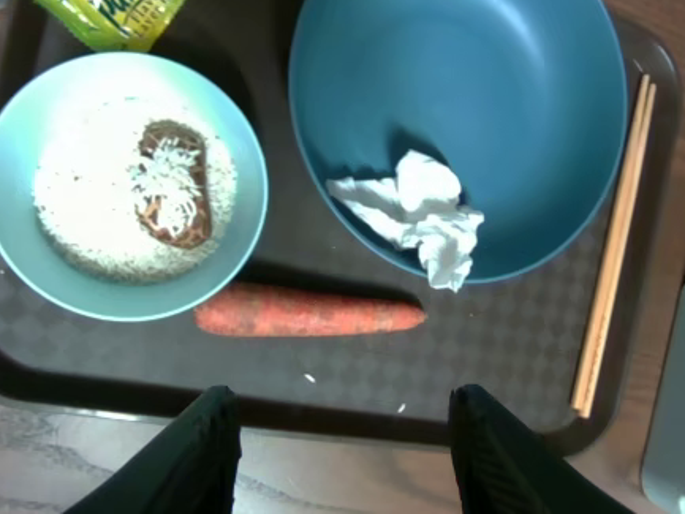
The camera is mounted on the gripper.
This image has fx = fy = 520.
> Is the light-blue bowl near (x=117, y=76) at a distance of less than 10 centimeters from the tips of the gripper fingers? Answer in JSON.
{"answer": false}
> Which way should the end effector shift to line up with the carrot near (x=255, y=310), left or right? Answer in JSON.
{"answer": "left"}
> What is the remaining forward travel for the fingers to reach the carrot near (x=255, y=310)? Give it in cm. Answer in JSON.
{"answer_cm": 14.8}
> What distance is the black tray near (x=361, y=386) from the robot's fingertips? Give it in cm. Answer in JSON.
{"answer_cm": 22.8}
